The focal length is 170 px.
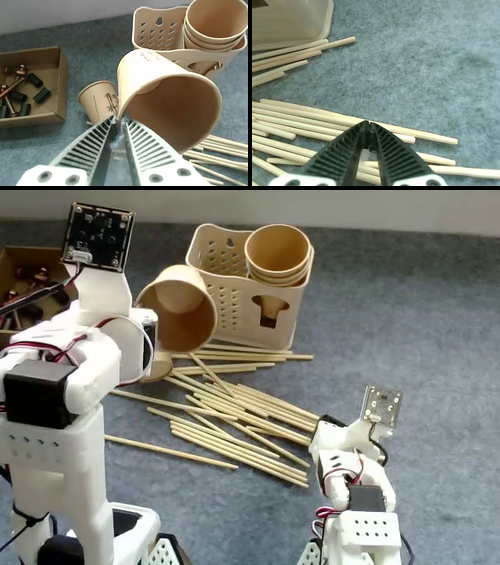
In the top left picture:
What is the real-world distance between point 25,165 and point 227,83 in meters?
0.438

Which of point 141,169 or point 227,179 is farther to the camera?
point 227,179

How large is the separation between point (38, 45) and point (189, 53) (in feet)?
1.252

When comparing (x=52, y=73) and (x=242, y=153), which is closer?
(x=242, y=153)

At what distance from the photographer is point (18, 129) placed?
0.364 metres

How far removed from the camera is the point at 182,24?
276 millimetres

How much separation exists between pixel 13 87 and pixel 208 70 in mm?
388

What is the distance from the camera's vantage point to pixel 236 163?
30.3 cm

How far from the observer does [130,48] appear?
1.395ft

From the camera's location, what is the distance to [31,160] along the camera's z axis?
0.337 m

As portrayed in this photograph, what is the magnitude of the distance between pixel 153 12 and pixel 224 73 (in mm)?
224

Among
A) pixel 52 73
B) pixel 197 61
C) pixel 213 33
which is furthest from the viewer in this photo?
pixel 52 73

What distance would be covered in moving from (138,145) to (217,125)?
30.0 cm

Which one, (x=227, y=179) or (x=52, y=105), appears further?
(x=52, y=105)

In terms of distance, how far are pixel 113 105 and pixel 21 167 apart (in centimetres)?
21.6

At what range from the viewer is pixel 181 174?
2.96 inches

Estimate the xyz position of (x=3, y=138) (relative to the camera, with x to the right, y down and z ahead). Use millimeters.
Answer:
(-247, 94, 358)

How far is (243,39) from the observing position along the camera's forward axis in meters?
0.223

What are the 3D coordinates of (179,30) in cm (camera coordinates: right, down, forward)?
(9.1, -10.3, 28.9)

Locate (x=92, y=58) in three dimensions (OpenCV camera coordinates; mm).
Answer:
(-75, -82, 421)

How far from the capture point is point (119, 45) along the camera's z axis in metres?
0.431

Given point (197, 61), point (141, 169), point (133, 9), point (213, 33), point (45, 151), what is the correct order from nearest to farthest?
point (141, 169), point (197, 61), point (213, 33), point (45, 151), point (133, 9)

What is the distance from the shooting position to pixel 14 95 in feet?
1.229
